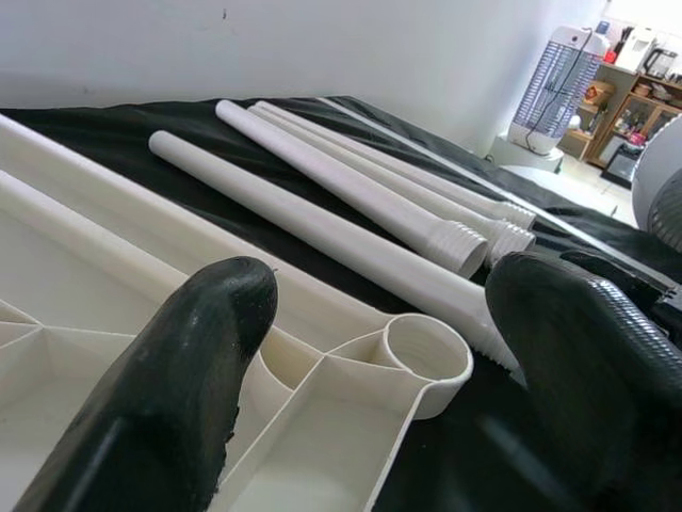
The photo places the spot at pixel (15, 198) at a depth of 33 cm.
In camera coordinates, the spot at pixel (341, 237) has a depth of 38 cm.
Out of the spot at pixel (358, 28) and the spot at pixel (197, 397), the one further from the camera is the spot at pixel (358, 28).
